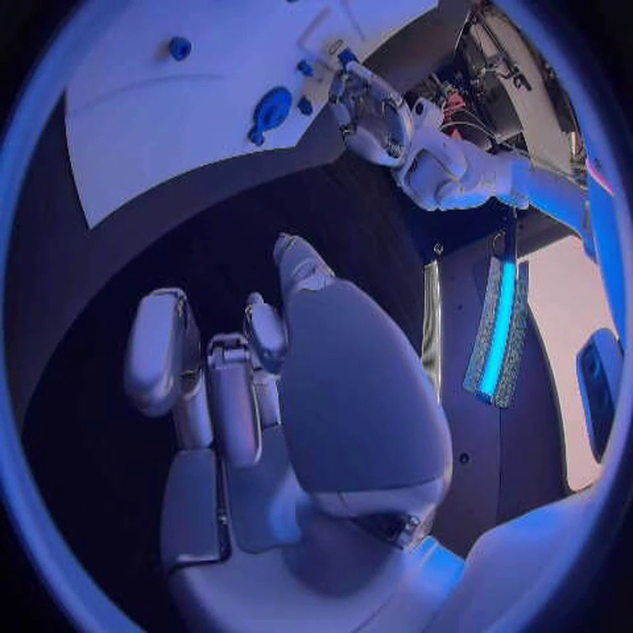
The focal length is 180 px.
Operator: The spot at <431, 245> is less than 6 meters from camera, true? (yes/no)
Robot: yes
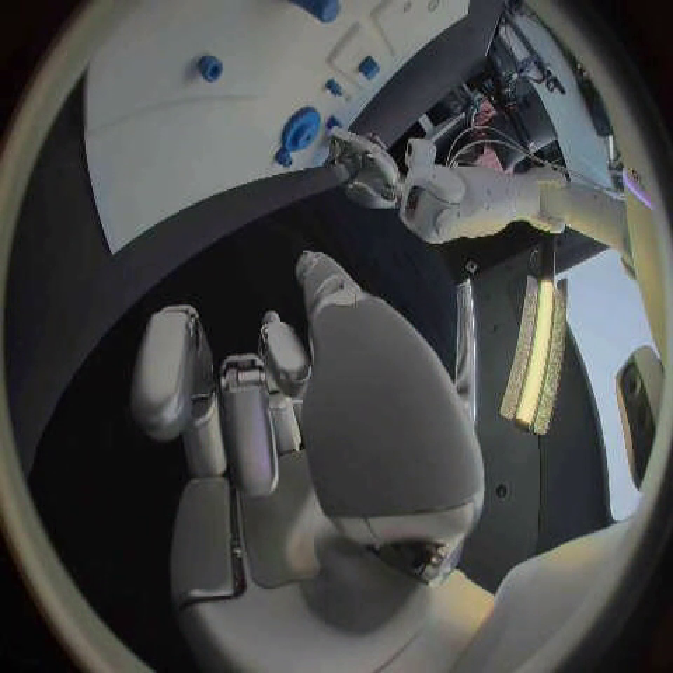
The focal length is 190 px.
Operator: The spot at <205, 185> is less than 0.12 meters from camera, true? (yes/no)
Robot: no
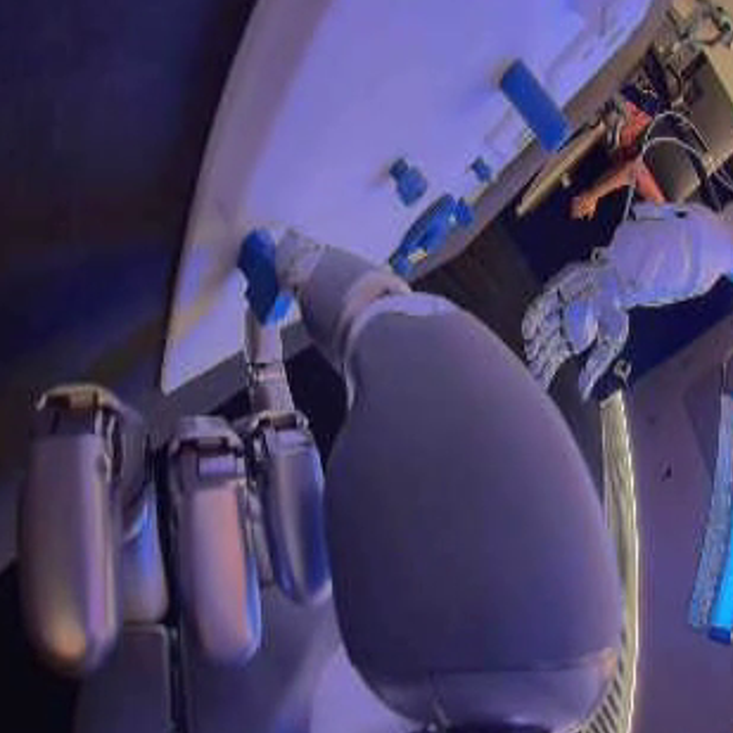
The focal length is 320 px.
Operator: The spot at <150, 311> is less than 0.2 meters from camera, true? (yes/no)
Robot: yes
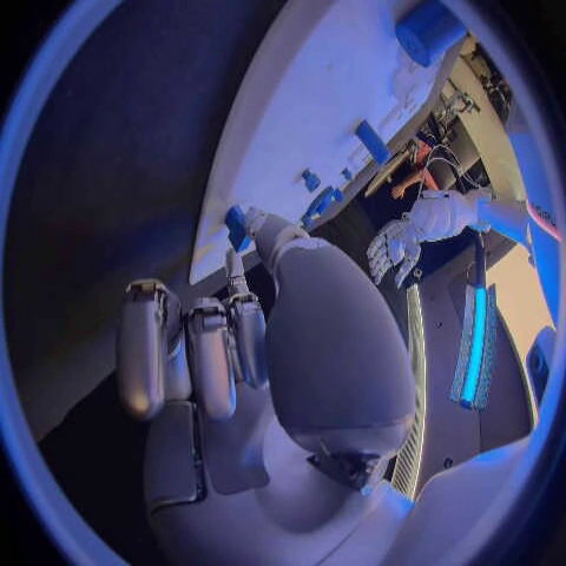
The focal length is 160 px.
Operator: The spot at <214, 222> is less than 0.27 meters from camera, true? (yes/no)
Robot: yes
